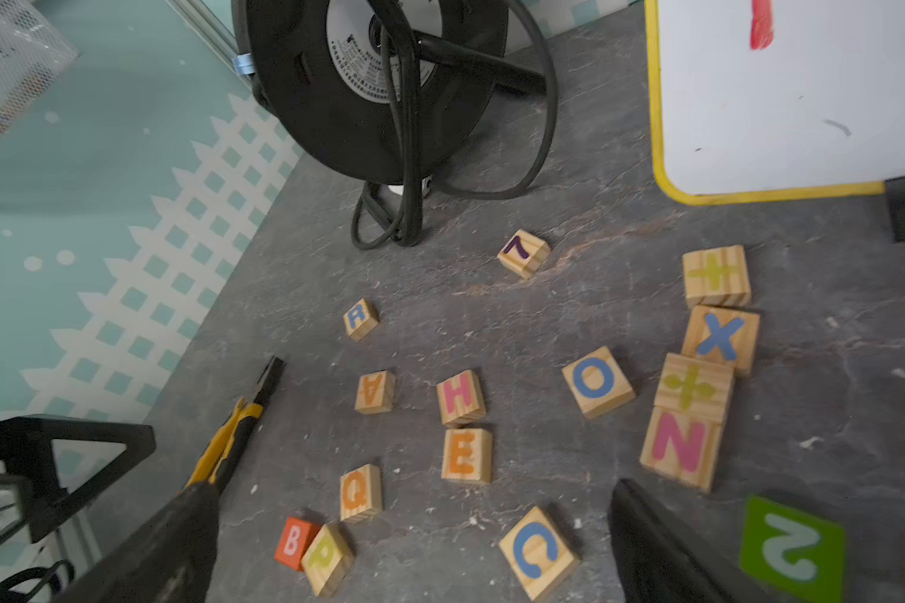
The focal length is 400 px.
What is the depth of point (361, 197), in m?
0.538
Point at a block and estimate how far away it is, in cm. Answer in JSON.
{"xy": [533, 547], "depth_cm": 21.8}
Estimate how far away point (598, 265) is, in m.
0.296
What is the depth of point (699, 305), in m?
0.237
